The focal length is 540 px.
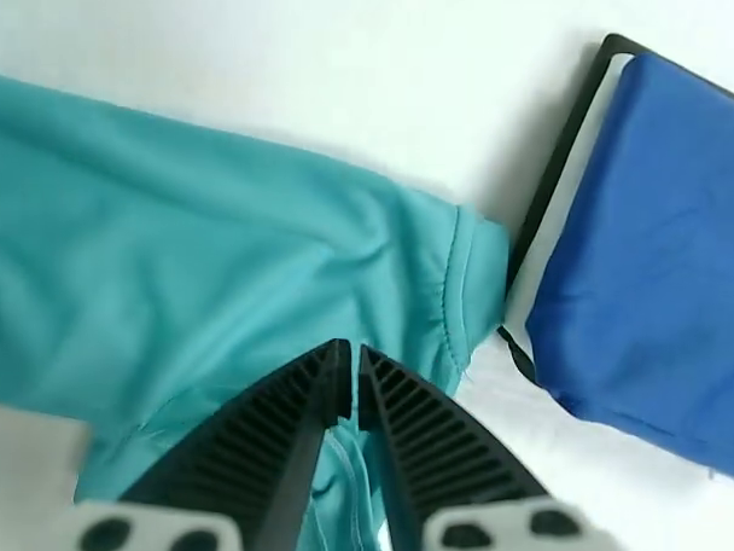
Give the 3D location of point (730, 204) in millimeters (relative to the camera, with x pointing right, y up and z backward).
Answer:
(141, 27, -209)

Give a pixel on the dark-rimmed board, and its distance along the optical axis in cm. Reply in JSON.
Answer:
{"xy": [561, 149], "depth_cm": 24.0}

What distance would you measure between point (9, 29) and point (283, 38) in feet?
0.376

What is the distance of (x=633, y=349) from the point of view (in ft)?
0.625

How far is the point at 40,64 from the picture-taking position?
0.768 ft

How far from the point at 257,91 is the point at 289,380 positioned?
0.531ft

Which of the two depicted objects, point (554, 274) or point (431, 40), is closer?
point (554, 274)

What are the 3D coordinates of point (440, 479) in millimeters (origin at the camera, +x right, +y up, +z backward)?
(12, -33, -87)

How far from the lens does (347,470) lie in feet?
0.794

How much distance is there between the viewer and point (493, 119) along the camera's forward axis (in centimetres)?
24.4

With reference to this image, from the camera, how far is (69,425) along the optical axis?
25.1 centimetres

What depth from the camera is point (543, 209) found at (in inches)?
9.31

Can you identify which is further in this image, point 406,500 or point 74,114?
point 74,114

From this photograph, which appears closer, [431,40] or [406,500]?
[406,500]

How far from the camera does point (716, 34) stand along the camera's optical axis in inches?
9.59

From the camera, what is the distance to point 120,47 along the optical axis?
0.235 m

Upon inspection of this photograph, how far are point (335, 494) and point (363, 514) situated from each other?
16 millimetres

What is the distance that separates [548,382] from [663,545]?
153 mm
